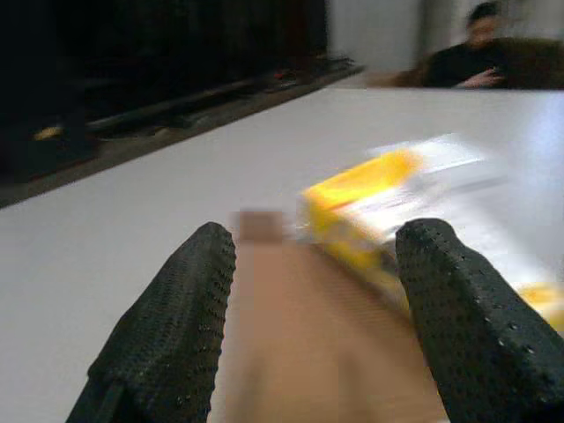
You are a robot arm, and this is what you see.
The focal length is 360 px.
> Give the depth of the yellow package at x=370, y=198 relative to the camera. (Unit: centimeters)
That's 29.6 cm.
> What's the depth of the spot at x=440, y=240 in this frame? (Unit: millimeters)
Maybe 83 mm.
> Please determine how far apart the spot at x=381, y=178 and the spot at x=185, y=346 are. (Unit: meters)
About 0.273 m apart.
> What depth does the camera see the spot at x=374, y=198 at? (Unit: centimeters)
About 29.5 cm.
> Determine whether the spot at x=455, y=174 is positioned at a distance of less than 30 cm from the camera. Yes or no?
no
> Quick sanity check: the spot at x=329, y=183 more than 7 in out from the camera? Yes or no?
yes
